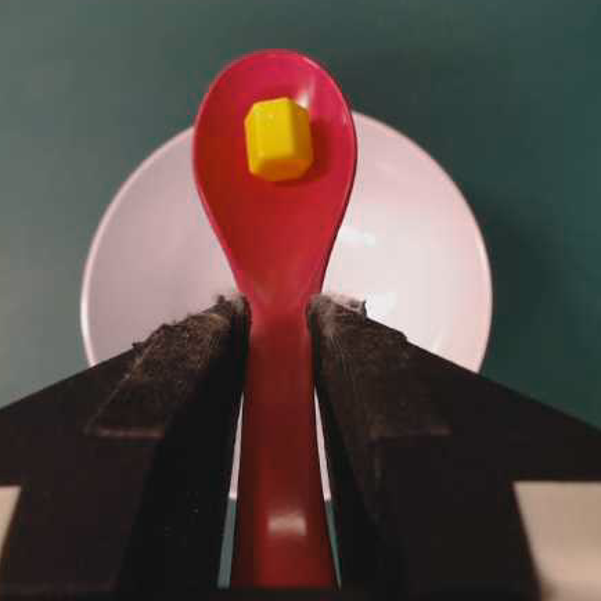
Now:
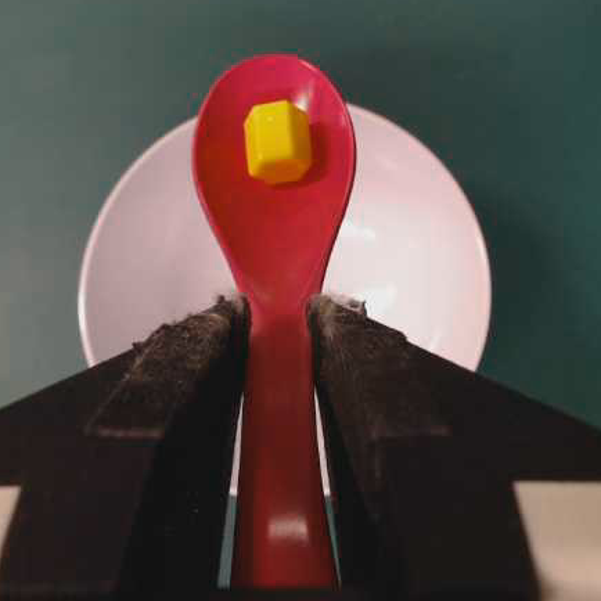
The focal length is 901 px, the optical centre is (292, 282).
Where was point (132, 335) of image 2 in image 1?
[132, 336]
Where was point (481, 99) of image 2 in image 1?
[480, 101]
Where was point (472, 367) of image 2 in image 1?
[473, 368]
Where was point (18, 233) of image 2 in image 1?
[20, 237]
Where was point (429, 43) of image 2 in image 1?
[429, 47]
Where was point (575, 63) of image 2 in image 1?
[574, 65]
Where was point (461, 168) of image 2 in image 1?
[461, 170]
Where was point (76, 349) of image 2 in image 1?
[79, 351]
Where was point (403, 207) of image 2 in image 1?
[404, 209]
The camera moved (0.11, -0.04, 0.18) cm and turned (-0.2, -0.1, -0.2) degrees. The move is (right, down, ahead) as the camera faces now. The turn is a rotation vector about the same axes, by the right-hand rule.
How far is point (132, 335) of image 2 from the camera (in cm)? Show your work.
Match in image 1: (132, 336)
Lens distortion: small
Corrected for the turn = (132, 336) rotated by (0.2, 0.1, 0.2) degrees = (133, 332)
Shift in y = 332 − 335 = -3 px, too small to triangulate
Depth ≈ 35.3 cm
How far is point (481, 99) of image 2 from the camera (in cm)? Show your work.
Match in image 1: (480, 101)
Lens distortion: small
Corrected for the turn = (480, 101) rotated by (0.2, 0.1, 0.2) degrees = (482, 98)
Shift in x = 482 − 481 = 1 px, too small to triangulate
Depth ≈ 42.0 cm
